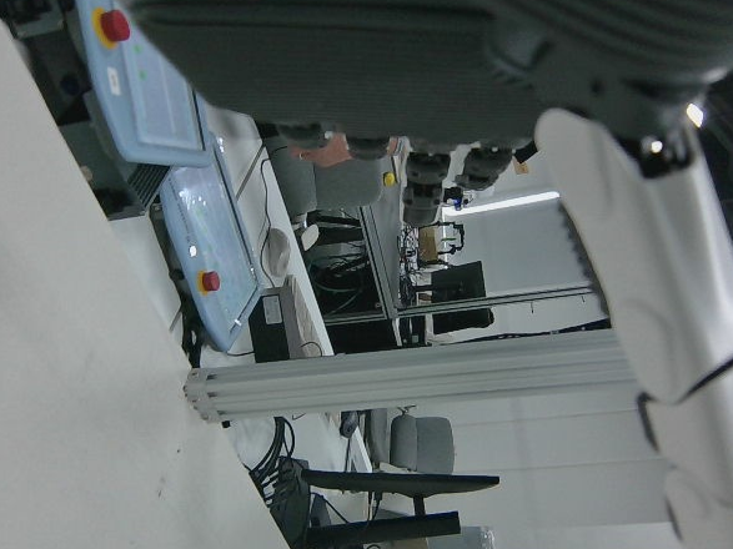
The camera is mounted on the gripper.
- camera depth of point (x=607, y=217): 15 cm
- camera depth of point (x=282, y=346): 107 cm
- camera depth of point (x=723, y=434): 18 cm
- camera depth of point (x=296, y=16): 9 cm
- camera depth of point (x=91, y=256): 53 cm
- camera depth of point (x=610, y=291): 16 cm
